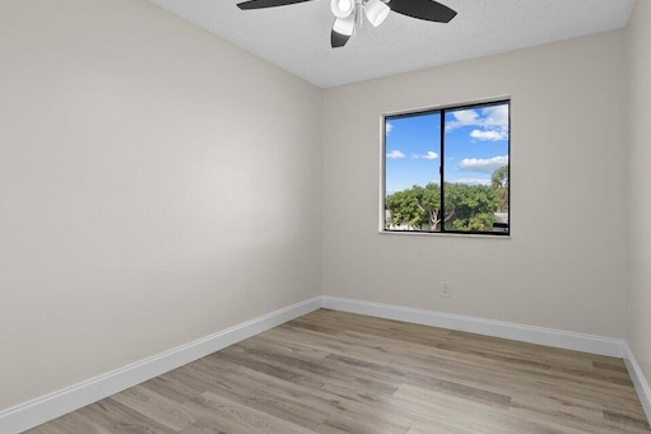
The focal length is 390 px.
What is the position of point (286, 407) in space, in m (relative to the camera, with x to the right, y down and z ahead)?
(-0.24, 1.13, 2.33)

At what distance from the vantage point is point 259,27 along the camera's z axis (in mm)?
3077

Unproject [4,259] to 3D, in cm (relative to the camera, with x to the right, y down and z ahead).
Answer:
(-165, 22, 194)

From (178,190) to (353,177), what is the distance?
2116mm

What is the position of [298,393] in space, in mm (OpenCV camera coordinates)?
(-175, 1125, 2512)

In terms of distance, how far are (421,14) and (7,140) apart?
236cm

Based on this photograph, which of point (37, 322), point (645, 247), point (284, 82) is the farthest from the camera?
point (284, 82)

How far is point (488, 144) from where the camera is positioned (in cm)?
422

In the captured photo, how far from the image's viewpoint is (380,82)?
4267 millimetres

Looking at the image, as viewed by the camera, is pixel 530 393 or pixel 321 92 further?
pixel 321 92

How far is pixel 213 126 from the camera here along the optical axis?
320cm

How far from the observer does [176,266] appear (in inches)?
114

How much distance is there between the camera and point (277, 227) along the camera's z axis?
13.0 ft

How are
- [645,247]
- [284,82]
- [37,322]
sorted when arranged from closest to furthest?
[37,322] → [645,247] → [284,82]

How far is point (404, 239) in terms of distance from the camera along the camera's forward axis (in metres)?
4.16

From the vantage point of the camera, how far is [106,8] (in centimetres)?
240

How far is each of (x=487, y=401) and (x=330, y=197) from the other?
2.71 metres

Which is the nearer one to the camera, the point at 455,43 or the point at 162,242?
the point at 162,242

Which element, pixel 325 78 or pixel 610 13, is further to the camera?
pixel 325 78

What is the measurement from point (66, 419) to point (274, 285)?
2.08m

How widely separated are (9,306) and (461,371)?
286 cm

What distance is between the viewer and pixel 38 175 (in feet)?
6.81

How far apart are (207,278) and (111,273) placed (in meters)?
0.82
